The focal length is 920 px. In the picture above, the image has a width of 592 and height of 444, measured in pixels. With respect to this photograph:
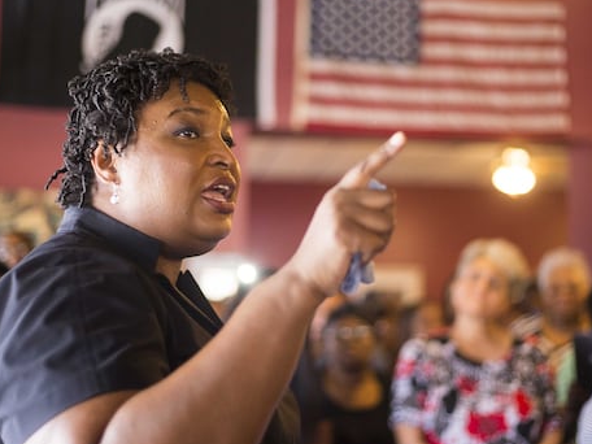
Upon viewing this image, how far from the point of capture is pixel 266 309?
1.09 meters

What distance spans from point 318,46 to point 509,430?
11.0 feet

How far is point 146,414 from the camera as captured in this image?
102cm

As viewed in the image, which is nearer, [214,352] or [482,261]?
[214,352]

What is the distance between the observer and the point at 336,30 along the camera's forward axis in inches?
246

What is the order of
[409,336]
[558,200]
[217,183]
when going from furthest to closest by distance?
[558,200] > [409,336] > [217,183]

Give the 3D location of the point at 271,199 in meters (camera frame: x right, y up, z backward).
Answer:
(-0.32, 0.30, -12.13)

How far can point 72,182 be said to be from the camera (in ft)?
5.02

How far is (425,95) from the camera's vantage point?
6.34 metres

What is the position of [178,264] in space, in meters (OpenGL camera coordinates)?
(-0.19, -0.07, -1.50)

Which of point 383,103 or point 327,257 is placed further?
point 383,103

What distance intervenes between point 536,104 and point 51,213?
3.39 meters

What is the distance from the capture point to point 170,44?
19.1 ft

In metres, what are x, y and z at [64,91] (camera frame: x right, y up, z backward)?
(-1.47, 0.83, -5.82)

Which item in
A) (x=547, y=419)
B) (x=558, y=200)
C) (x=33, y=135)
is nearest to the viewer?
(x=547, y=419)

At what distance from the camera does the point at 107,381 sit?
3.48ft

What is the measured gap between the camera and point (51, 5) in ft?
19.0

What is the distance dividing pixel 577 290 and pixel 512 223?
7.86m

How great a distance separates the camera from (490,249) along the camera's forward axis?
4135mm

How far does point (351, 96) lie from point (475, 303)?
8.59 feet

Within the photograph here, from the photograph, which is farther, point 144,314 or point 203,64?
point 203,64

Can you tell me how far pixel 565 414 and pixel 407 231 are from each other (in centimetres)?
834

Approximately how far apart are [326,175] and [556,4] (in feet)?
18.2
